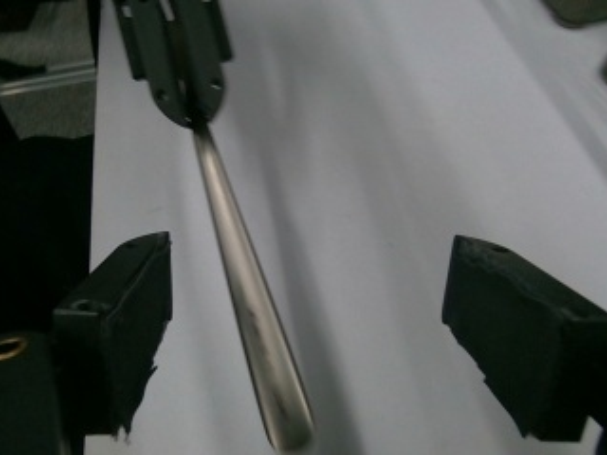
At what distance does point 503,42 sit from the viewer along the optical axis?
235 millimetres

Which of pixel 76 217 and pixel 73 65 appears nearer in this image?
pixel 76 217

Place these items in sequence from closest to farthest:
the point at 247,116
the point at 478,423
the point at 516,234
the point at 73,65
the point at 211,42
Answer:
the point at 211,42, the point at 478,423, the point at 516,234, the point at 247,116, the point at 73,65

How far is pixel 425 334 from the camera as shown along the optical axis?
16.0 cm

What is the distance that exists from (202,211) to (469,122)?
0.14 meters

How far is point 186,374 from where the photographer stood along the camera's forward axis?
151mm

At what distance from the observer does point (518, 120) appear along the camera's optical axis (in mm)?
209

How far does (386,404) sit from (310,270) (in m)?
0.06

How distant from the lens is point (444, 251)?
0.18 metres

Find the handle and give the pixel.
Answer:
[249,292]

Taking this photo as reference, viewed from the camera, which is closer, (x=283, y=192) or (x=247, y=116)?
(x=283, y=192)

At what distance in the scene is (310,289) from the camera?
0.550 ft

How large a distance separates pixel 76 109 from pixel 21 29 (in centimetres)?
34.2

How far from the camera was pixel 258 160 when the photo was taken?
0.20m

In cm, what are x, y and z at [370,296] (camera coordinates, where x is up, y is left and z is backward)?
(-2.8, -2.6, -16.7)

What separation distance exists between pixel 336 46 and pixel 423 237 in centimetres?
12.3

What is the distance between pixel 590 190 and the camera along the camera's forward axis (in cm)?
19.1

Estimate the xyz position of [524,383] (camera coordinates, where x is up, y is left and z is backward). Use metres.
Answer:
(-0.027, -0.038, -0.075)
